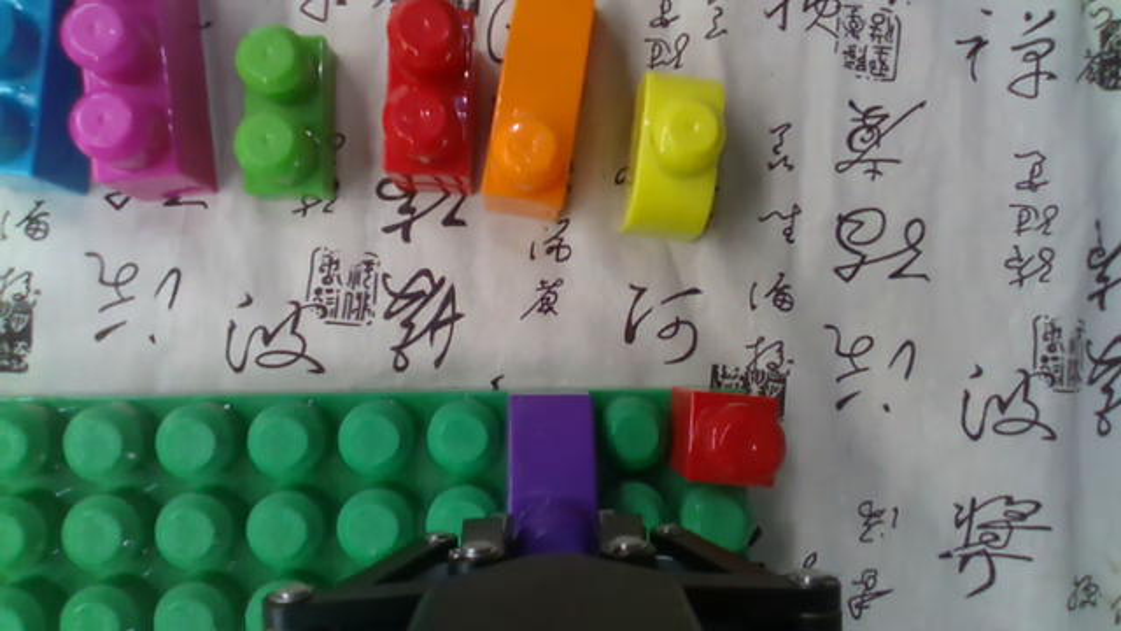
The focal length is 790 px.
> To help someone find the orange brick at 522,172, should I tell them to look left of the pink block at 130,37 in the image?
No.
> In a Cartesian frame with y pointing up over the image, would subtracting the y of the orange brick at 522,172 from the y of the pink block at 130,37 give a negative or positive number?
Positive.
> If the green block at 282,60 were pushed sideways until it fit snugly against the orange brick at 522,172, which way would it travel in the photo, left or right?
Right.
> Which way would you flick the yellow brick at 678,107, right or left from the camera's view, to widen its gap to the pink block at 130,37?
Right.
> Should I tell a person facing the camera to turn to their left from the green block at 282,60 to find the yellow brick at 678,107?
Yes.
